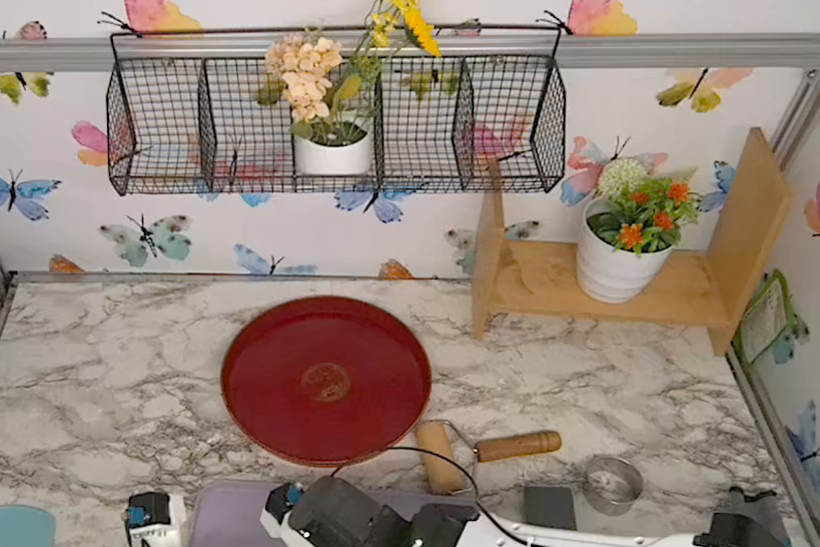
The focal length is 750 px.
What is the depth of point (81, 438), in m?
1.041
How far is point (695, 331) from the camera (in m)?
1.162
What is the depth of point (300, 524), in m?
0.657
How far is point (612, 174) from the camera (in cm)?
104.2
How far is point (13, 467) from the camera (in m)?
1.018
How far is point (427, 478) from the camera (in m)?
0.987
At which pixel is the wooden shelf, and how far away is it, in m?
(707, 290), 1.121 m
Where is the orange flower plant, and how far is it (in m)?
(645, 212), 0.996 m
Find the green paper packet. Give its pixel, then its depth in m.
(768, 322), 1.128 m
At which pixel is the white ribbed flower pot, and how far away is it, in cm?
(607, 275), 105.0 cm
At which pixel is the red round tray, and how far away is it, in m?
(322, 380), 1.102 m
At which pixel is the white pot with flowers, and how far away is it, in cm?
(328, 150), 93.4 cm
